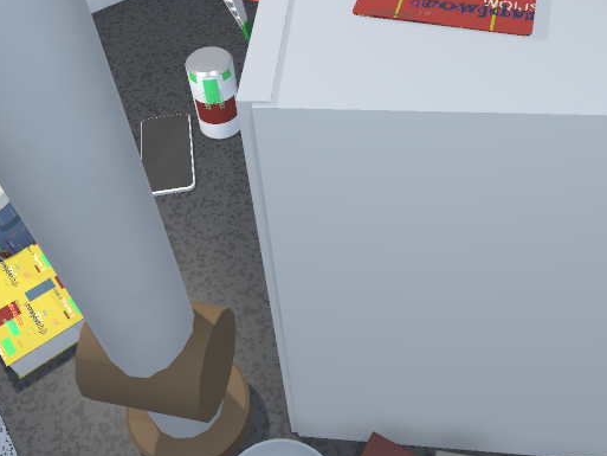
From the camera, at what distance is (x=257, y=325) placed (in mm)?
680

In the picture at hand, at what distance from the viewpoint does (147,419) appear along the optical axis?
1.899ft

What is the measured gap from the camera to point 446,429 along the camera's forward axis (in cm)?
54.2

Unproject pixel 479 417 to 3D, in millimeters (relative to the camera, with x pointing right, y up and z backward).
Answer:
(156, -168, -511)

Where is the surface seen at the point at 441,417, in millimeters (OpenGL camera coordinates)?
(125, -171, -519)

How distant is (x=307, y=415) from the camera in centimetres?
54.6

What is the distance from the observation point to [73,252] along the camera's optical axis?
327mm

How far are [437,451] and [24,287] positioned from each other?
0.504 meters

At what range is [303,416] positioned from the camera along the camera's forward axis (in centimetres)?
55.0

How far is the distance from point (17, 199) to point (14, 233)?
1.500ft

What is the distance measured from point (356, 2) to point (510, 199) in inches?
4.92

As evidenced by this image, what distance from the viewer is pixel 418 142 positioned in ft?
0.851

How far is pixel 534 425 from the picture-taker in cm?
51.5

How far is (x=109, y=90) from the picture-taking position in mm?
286

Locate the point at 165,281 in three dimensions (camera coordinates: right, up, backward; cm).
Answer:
(-9.5, -3.6, -39.1)

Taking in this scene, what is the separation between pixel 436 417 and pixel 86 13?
43.2cm

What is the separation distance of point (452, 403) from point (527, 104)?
0.319 metres
